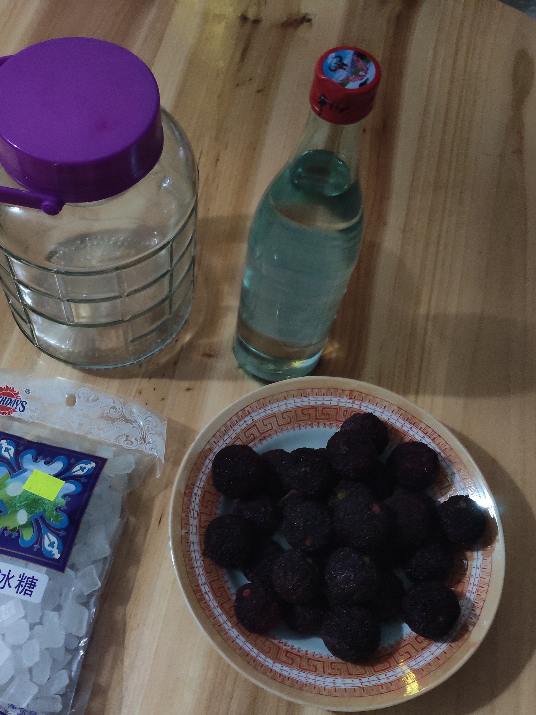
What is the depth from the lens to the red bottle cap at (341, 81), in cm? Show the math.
Opposite edges: (345, 46), (345, 124)
True size parallel to the image plane ≈ 3.6 cm
Apparent size = 124 − 46 = 78 px
Focal length ≈ 710 px
Distance from the camera = focal length × true size ÷ apparent size = 710 × 3.6 ÷ 78 = 32.8 cm
